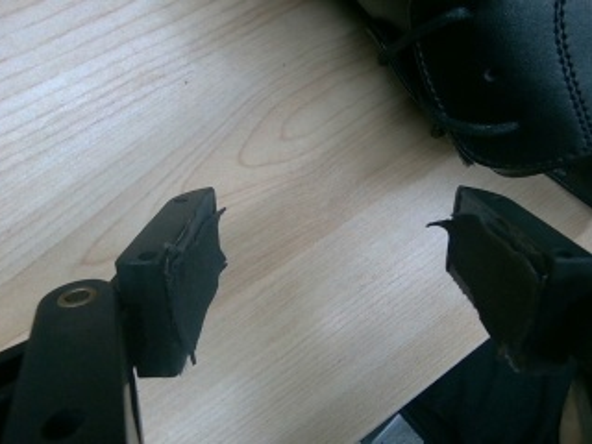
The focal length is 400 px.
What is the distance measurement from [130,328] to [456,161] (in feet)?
0.523

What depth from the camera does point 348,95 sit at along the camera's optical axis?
180mm

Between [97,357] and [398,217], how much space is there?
0.145m

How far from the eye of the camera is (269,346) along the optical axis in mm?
172

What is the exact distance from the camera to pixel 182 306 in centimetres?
8.2

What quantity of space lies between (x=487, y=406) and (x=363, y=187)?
0.710ft

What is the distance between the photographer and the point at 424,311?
0.594ft

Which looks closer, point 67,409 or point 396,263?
point 67,409

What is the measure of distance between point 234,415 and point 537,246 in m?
0.141

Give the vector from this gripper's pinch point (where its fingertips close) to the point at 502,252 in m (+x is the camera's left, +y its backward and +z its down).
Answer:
(-0.031, 0.030, -0.001)

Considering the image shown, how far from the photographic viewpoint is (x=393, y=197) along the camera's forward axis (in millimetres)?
181

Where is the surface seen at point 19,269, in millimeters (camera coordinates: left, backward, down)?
(110, -161, 19)

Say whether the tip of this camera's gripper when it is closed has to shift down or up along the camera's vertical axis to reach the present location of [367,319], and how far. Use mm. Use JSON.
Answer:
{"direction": "down", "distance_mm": 36}

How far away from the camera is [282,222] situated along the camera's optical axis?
0.174 m

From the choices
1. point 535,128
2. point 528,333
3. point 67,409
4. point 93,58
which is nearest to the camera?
point 67,409

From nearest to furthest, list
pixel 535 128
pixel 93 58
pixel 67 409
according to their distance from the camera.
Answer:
pixel 67 409 < pixel 535 128 < pixel 93 58

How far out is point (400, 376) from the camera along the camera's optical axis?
178 millimetres

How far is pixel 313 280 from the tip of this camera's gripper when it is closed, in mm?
64

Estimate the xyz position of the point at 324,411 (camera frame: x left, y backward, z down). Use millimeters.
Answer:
(-13, -173, 82)

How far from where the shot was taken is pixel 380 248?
179 mm

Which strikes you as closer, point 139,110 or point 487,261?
point 487,261

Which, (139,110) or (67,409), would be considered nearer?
(67,409)

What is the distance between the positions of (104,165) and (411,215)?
134 mm

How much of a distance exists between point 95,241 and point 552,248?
15.9 cm

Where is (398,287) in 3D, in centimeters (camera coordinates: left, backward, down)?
(-4.6, -18.0, 3.0)

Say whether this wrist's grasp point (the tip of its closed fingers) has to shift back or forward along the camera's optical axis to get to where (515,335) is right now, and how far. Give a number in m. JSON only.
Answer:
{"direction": "back", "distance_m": 0.035}

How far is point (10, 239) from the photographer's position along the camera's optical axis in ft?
0.530
